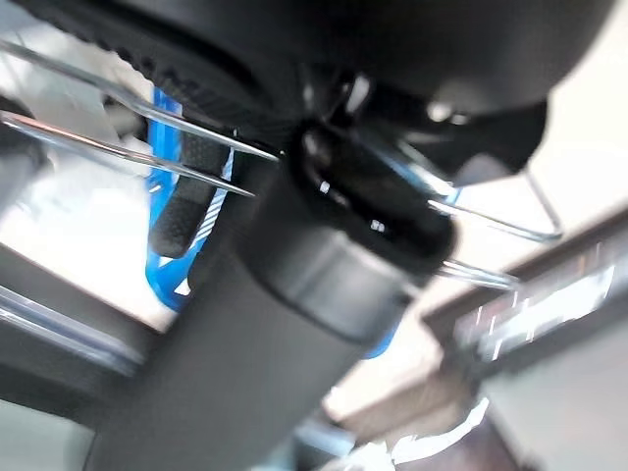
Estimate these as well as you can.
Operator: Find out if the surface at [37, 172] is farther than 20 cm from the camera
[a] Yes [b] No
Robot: [a]
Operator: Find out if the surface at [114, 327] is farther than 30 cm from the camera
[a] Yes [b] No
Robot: [a]
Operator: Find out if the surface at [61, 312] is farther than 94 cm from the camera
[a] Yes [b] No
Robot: [b]
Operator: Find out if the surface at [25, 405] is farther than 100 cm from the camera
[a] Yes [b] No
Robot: [b]
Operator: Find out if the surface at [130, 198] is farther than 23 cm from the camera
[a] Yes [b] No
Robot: [a]
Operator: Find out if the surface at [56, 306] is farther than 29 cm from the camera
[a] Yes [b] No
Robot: [a]
